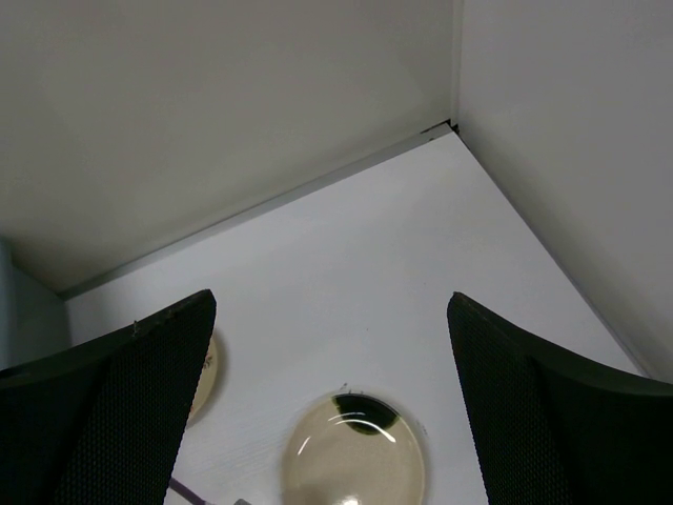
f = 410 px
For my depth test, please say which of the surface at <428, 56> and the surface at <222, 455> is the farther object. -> the surface at <428, 56>
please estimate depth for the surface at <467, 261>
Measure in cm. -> approximately 52.5 cm
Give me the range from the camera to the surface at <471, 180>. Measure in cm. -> approximately 58.3 cm
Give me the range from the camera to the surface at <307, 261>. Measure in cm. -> approximately 57.1 cm
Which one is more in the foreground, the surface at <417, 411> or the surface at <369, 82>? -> the surface at <417, 411>
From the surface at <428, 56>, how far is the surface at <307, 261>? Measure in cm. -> approximately 31.9 cm
